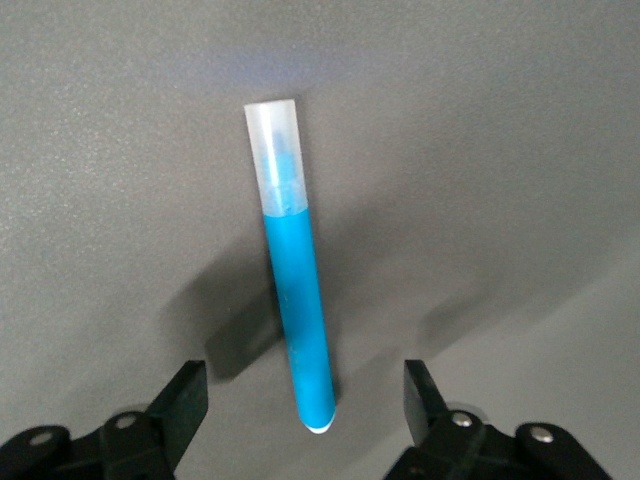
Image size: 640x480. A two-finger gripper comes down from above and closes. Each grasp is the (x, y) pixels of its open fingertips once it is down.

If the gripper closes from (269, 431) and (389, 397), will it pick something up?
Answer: No

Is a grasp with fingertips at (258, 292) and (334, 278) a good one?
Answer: Yes

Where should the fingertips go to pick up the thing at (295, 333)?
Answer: [[247, 298], [347, 280]]

